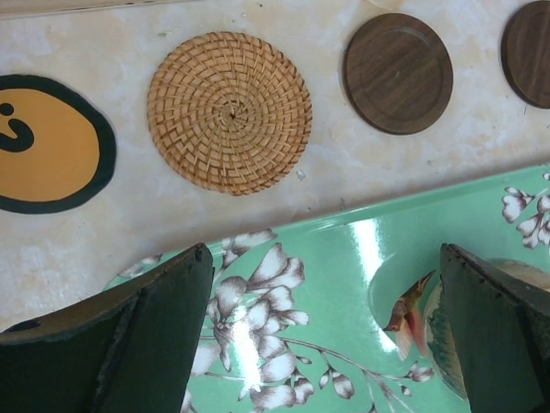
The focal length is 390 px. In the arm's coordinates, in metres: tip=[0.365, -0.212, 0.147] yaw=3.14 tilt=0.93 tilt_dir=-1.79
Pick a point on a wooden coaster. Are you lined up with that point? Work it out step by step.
Wooden coaster: at (397, 65)
Spot straight below the gripper: (281, 238)
Error right in the picture ≈ 0.087 m
Error up in the picture ≈ 0.127 m
Picture right, in the arm's axes = (cos(yaw), sin(yaw)) = (cos(3.14), sin(3.14)) = (-1.000, 0.002)
Picture up, in the arm's axes = (-sin(yaw), cos(yaw)) = (-0.002, -1.000)
Move = error right * picture right + error up * picture up = 0.087 * (-1.000, 0.002) + 0.127 * (-0.002, -1.000) = (-0.087, -0.127) m
Target = tip + move = (0.365, -0.212) + (-0.087, -0.127) = (0.278, -0.339) m
Distance to move = sqrt((-0.087)^2 + (-0.127)^2) = 0.154 m
Lined up (within 0.02 m)? 0.154 >= 0.02, so no
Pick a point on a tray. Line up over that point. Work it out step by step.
Tray: at (306, 369)
Spot straight below the gripper: (281, 238)
Error right in the picture ≈ 0.019 m
Error up in the picture ≈ -0.094 m
Picture right, in the arm's axes = (cos(yaw), sin(yaw)) = (cos(3.14), sin(3.14)) = (-1.000, 0.002)
Picture up, in the arm's axes = (-sin(yaw), cos(yaw)) = (-0.002, -1.000)
Move = error right * picture right + error up * picture up = 0.019 * (-1.000, 0.002) + (-0.094) * (-0.002, -1.000) = (-0.019, 0.094) m
Target = tip + move = (0.365, -0.212) + (-0.019, 0.094) = (0.346, -0.118) m
Distance to move = sqrt((-0.019)^2 + 0.094^2) = 0.096 m
Lined up before moving (within 0.02 m)? 0.096 >= 0.02, so no
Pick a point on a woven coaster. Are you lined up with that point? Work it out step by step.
Woven coaster: at (231, 107)
Spot straight below the gripper: (281, 238)
Error right in the picture ≈ -0.033 m
Error up in the picture ≈ 0.088 m
Picture right, in the arm's axes = (cos(yaw), sin(yaw)) = (cos(3.14), sin(3.14)) = (-1.000, 0.002)
Picture up, in the arm's axes = (-sin(yaw), cos(yaw)) = (-0.002, -1.000)
Move = error right * picture right + error up * picture up = -0.033 * (-1.000, 0.002) + 0.088 * (-0.002, -1.000) = (0.033, -0.088) m
Target = tip + move = (0.365, -0.212) + (0.033, -0.088) = (0.398, -0.300) m
Distance to move = sqrt(0.033^2 + (-0.088)^2) = 0.094 m
Lined up (within 0.02 m)? 0.094 >= 0.02, so no
